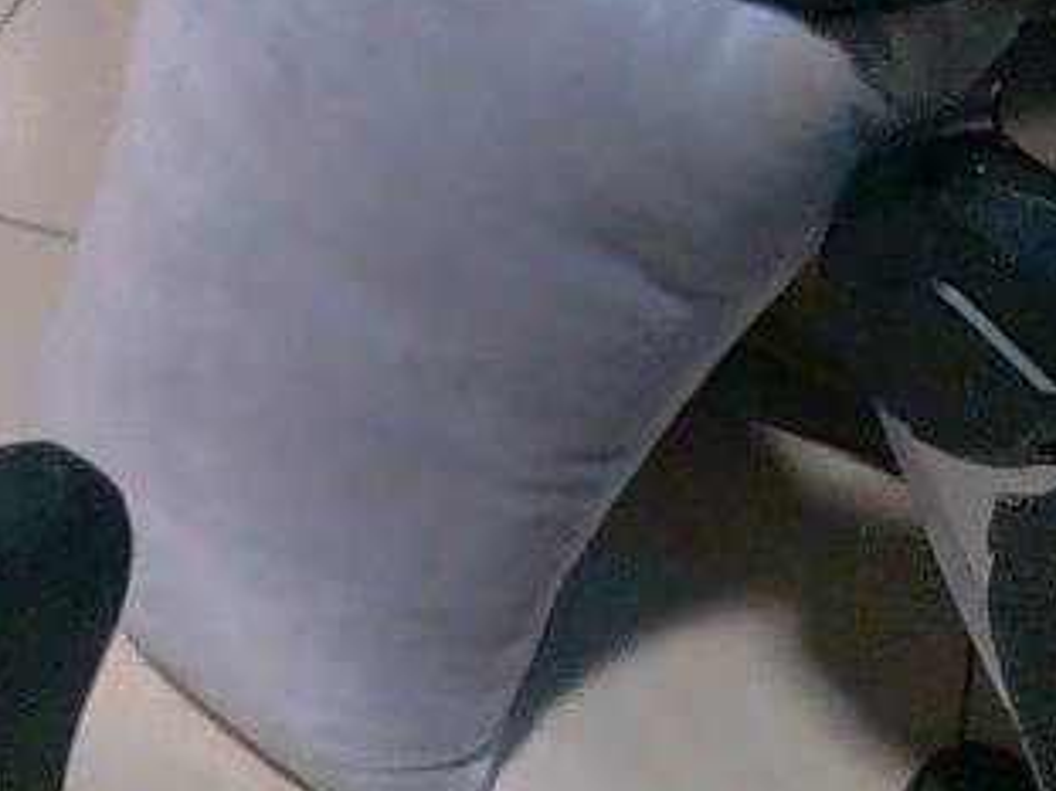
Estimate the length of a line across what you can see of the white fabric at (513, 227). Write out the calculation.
Physical size ~ 21.4 cm
Opposite edges: (124, 129), (776, 294)
Size in pixels = sqrt((776 - 124)**2 + (294 - 129)**2) = 673 px
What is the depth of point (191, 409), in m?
0.477
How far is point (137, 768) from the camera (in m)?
0.582
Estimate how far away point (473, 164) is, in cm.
37.0
